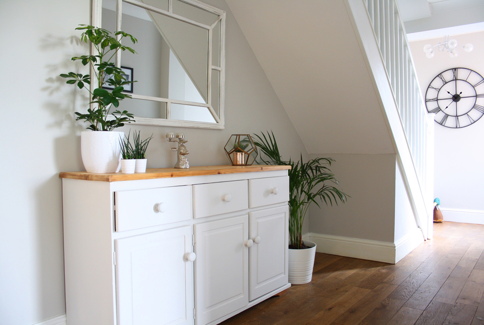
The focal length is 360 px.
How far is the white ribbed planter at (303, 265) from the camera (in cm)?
241.6
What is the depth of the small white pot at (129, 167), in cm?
147.5
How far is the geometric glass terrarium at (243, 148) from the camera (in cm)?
243.4
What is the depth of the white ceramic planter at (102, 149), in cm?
153.6
